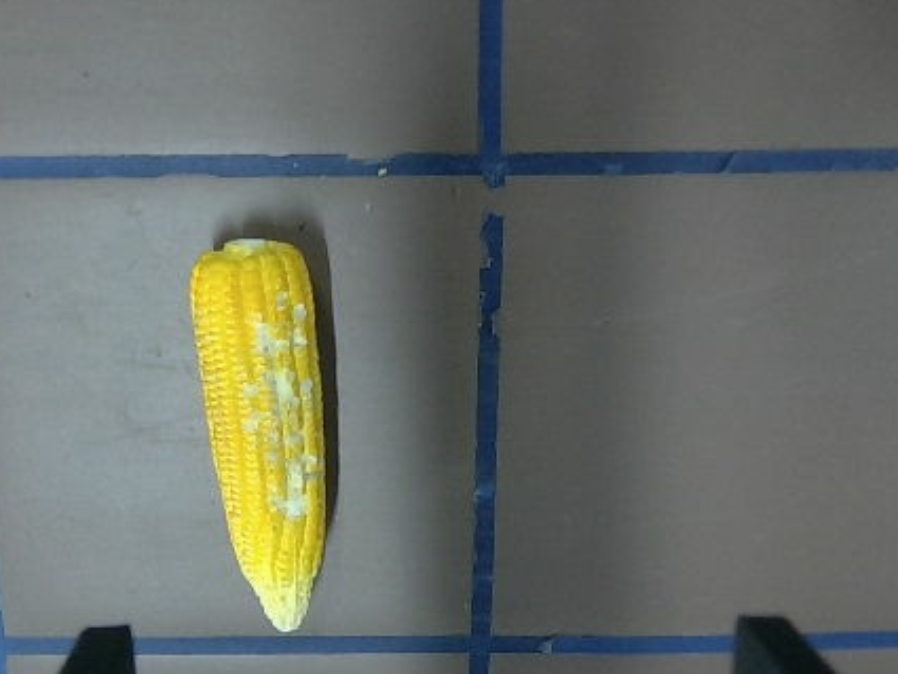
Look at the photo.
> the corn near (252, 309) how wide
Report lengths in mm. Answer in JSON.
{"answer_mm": 47}
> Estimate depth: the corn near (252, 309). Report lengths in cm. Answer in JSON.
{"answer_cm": 39.6}
